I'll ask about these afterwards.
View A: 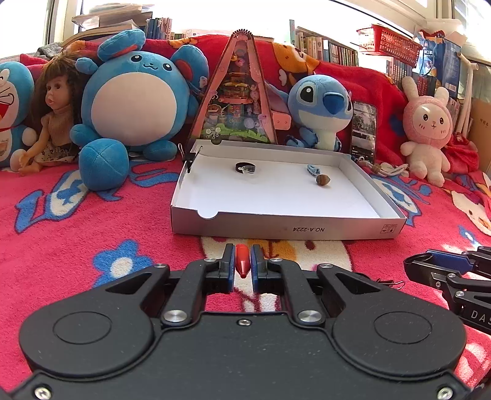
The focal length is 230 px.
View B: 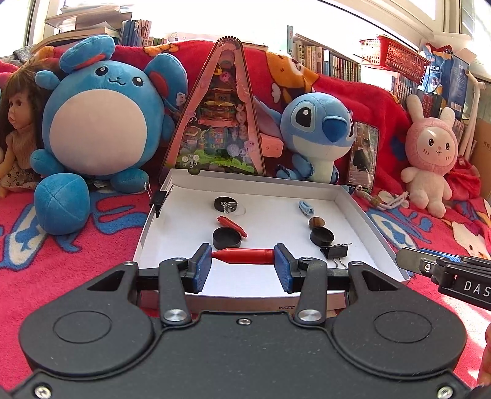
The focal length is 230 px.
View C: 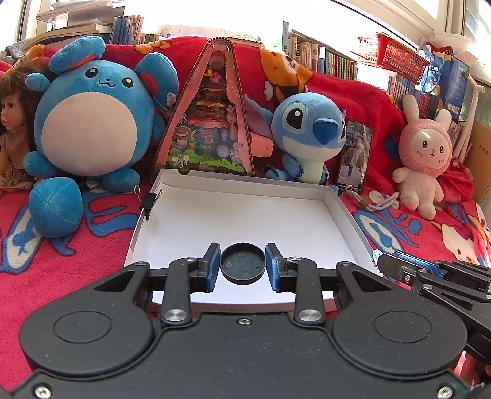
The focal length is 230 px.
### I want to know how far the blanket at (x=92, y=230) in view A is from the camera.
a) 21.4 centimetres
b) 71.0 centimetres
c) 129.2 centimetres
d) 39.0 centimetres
a

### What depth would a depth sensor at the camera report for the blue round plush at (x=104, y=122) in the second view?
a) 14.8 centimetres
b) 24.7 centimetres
b

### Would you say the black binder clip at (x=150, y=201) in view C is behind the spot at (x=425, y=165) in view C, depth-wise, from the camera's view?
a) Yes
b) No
b

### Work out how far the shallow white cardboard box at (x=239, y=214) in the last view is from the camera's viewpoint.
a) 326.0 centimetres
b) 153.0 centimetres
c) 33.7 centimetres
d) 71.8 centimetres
c

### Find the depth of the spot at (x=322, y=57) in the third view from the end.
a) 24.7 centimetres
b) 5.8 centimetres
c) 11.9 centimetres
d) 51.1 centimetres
d

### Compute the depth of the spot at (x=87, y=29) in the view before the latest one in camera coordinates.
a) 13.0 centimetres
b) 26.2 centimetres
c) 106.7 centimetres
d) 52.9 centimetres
b

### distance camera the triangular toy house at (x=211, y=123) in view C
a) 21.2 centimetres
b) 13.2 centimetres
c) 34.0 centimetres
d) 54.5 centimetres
c

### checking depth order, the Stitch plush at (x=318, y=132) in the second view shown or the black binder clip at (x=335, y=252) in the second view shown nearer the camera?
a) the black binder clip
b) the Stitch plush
a

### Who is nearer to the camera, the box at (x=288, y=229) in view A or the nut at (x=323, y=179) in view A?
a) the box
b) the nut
a

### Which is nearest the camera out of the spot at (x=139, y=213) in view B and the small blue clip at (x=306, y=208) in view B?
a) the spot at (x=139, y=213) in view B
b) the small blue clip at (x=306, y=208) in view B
a

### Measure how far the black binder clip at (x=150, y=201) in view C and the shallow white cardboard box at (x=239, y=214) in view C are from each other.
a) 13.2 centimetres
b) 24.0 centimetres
a

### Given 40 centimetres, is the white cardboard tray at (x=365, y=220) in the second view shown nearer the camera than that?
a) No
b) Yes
b

